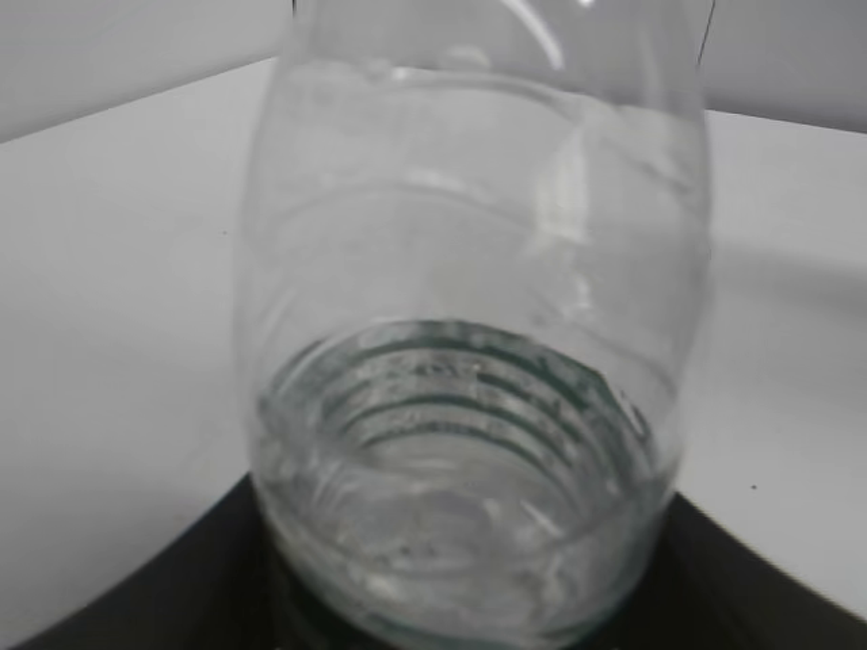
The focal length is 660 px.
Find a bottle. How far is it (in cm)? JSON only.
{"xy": [474, 249], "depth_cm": 30.7}
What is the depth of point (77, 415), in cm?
21.1
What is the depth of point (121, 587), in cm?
7.9
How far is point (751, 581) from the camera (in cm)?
7.7
